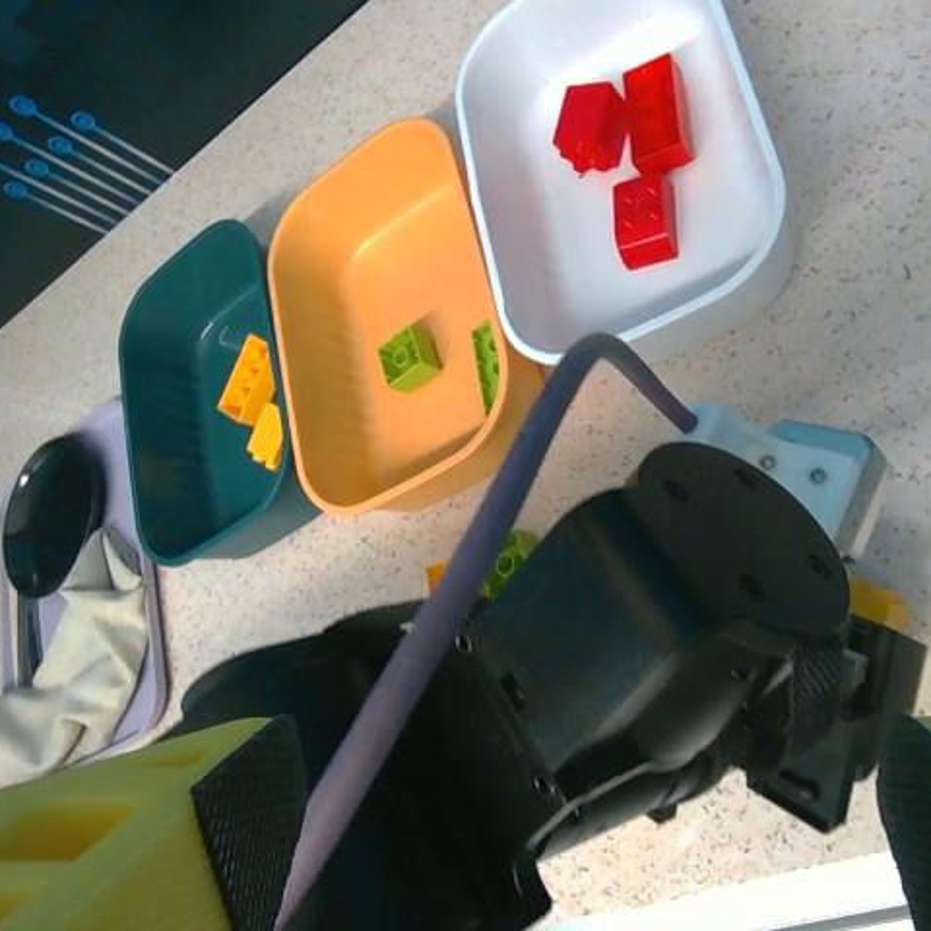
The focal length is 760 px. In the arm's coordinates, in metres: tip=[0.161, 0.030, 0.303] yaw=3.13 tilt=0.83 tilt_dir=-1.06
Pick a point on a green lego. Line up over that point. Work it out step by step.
Green lego: at (410, 357)
Where the gripper would land: (864, 686)
Gap right in the picture ≈ -0.278 m
Gap up in the picture ≈ 0.203 m
Picture right, in the arm's axes = (cos(yaw), sin(yaw)) = (cos(3.13), sin(3.13)) = (-1.000, 0.012)
Picture up, in the arm's axes = (-sin(yaw), cos(yaw)) = (-0.012, -1.000)
Move = gap right × picture right + gap up × picture up = -0.278 × (-1.000, 0.012) + 0.203 × (-0.012, -1.000) = (0.276, -0.206) m
Target = tip + move = (0.161, 0.030) + (0.276, -0.206) = (0.437, -0.176) m
Distance to move = √(0.276² + (-0.206)²) = 0.344 m
Lined up to begin with (within 0.02 m)? 0.344 ≥ 0.02, so no
